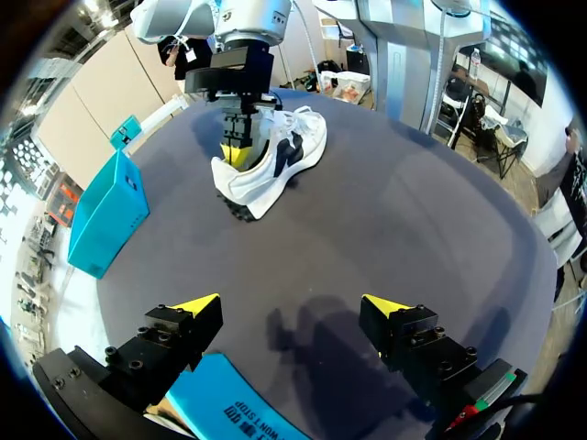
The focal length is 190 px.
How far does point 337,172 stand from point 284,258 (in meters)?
0.192

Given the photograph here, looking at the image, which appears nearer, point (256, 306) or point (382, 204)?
point (256, 306)

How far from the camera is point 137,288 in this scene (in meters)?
0.319

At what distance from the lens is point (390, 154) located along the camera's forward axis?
14.09 inches

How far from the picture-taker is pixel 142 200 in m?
0.432

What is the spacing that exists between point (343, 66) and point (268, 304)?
3083 millimetres

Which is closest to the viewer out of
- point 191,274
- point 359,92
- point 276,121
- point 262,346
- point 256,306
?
point 262,346

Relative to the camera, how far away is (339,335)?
22.3 centimetres

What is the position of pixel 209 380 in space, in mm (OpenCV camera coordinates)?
(-126, 239, 203)

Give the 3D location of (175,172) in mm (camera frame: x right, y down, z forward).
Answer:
(-346, -153, 489)

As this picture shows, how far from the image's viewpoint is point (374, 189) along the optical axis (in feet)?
1.062

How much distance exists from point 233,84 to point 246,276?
268 mm

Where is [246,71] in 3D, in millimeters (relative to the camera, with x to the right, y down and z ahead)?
(-55, -183, 174)

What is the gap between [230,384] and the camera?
0.653ft

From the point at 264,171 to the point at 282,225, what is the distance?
9.4 centimetres

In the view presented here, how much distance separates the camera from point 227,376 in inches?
8.14

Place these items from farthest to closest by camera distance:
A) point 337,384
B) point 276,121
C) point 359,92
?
point 359,92
point 276,121
point 337,384

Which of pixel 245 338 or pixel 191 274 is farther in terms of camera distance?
pixel 191 274

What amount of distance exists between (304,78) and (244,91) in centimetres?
267.1

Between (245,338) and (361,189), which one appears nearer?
(245,338)

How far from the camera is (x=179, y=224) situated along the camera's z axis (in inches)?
14.96

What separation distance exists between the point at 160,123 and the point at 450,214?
205.8 centimetres

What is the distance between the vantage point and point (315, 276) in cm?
27.1
